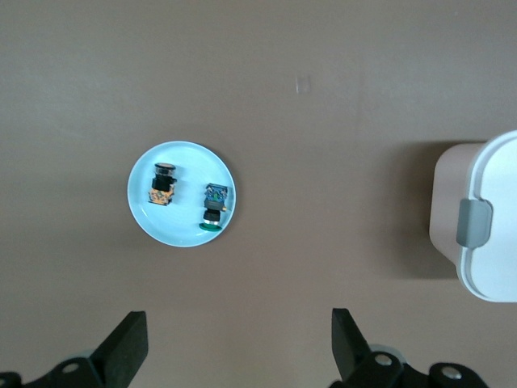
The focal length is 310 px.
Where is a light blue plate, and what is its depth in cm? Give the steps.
Pixel: (173, 224)
Opposite edges: (145, 230), (217, 158)
Size in the image = √((217 − 145)² + (230 − 158)²) = 102 px
Physical size ≈ 18.1 cm
Distance from the camera = focal length × physical size / size in the image = 310 × 18.1 / 102 = 55.0 cm
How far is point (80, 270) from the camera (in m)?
0.58
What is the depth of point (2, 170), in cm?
54.2
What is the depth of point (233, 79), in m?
0.51
